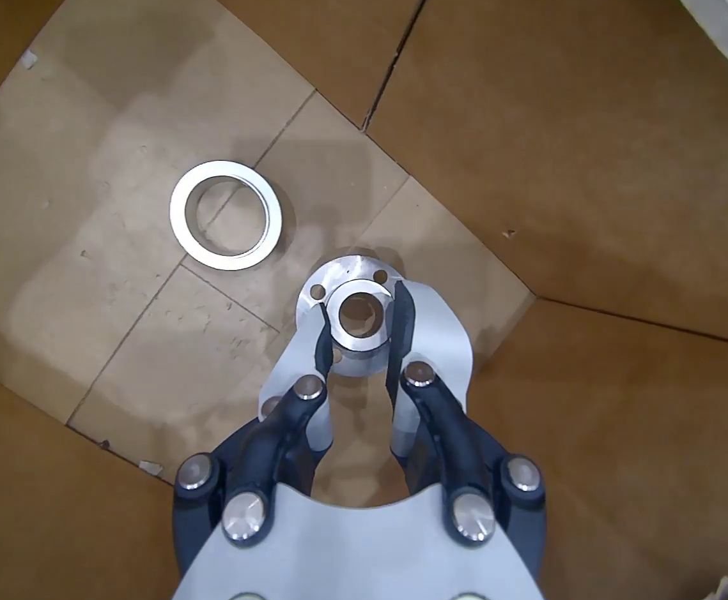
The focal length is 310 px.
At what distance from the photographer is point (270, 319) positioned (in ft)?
0.578

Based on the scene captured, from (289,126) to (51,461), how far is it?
21.1cm

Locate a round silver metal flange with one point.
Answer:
(343, 276)

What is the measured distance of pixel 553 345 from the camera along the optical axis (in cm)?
16.3

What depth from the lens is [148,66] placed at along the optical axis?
0.480 feet

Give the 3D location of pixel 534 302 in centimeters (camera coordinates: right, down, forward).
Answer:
(10.9, 0.4, 19.6)

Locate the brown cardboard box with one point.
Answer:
[580,145]

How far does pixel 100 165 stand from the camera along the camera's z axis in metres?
0.152

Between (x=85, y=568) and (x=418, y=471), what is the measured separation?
0.163 m

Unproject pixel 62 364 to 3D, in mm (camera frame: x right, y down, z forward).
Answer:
(-163, 35, 166)

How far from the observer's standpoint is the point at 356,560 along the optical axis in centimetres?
6.0

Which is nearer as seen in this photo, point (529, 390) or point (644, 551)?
point (644, 551)

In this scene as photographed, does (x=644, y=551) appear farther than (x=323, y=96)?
No

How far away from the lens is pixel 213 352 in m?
0.175

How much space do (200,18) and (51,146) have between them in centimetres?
9.8

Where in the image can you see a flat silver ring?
(225, 216)

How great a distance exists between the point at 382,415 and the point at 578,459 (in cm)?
10.6

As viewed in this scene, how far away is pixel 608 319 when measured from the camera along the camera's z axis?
0.472 feet

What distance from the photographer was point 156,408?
0.176 meters

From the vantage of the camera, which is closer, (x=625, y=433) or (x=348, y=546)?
(x=348, y=546)
